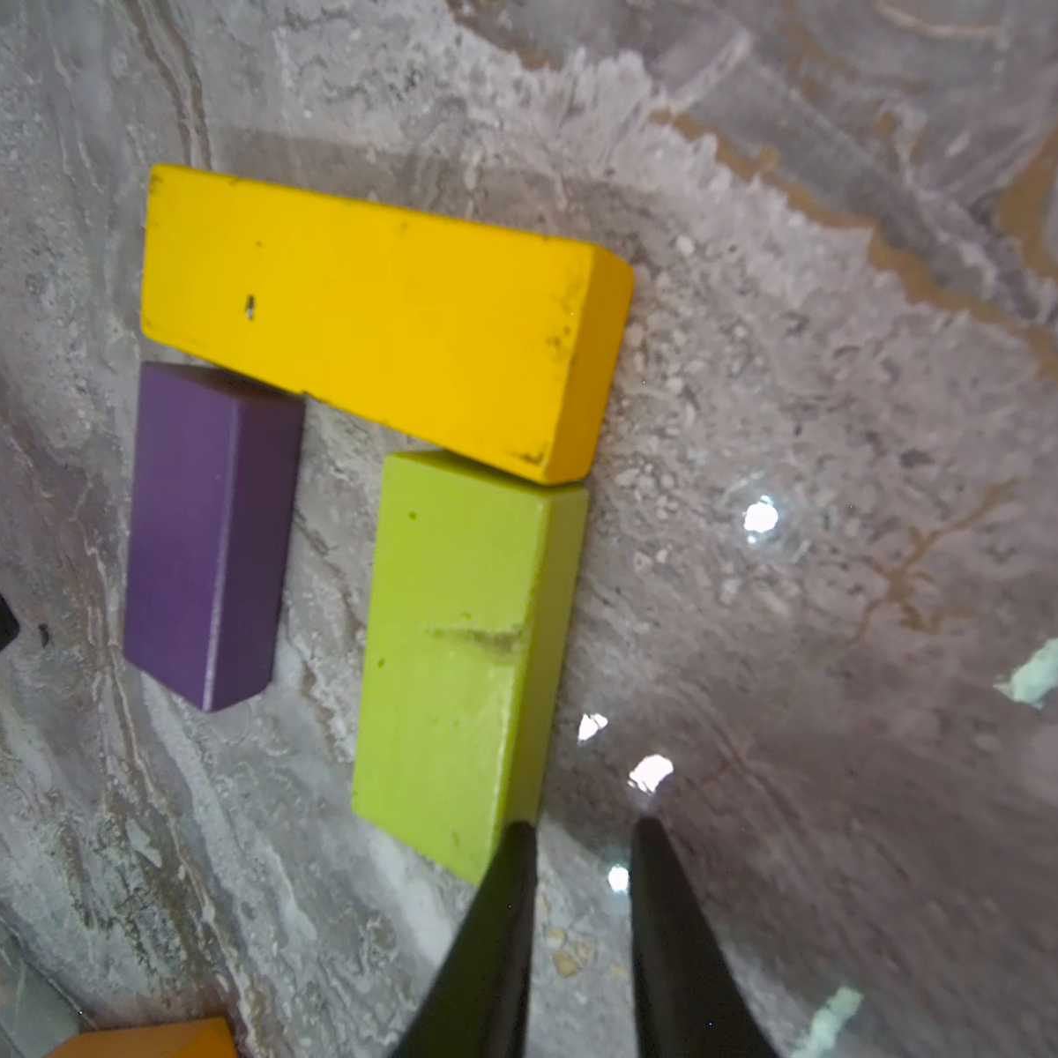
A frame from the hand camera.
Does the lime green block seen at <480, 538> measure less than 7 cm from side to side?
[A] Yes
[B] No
[A] Yes
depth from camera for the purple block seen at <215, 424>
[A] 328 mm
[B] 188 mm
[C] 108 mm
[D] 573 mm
[C] 108 mm
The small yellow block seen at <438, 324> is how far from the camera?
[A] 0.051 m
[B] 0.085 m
[B] 0.085 m
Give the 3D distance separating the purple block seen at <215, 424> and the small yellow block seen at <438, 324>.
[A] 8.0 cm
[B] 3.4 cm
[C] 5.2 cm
[C] 5.2 cm
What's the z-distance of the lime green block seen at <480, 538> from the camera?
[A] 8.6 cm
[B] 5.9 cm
[A] 8.6 cm
